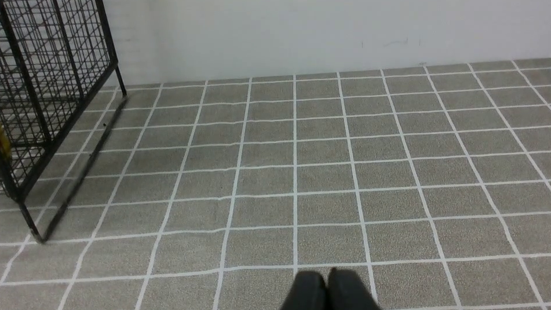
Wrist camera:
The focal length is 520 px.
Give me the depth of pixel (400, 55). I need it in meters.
0.575 meters

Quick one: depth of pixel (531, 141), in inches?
17.1 inches

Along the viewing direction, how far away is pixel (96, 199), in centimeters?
42.1 centimeters

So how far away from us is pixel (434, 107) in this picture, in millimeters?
497 millimeters

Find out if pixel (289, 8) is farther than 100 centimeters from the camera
no

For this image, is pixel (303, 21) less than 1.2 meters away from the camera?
yes

